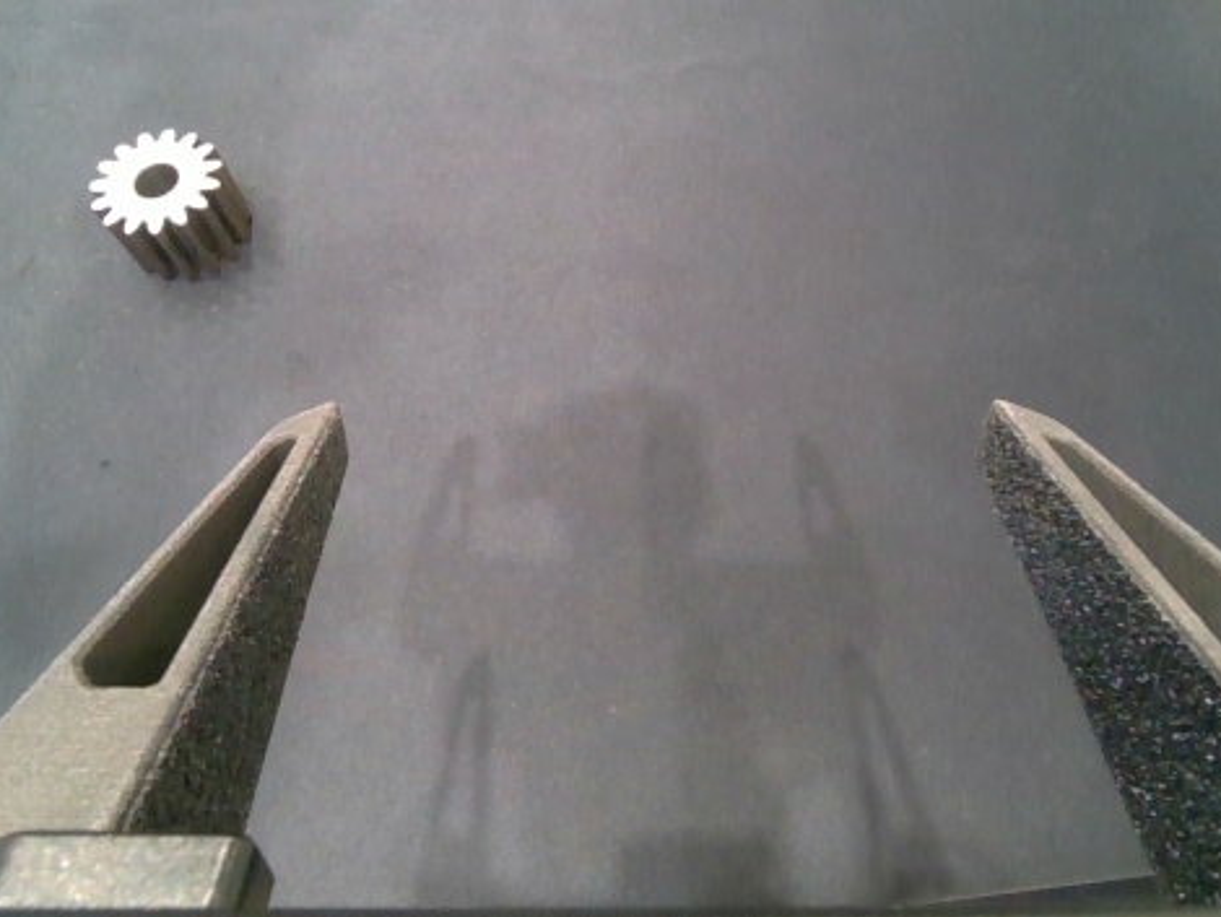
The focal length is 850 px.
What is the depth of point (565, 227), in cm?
28.7
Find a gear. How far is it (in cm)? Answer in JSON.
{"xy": [172, 209], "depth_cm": 26.3}
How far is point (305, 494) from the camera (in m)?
0.11
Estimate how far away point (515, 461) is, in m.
0.25
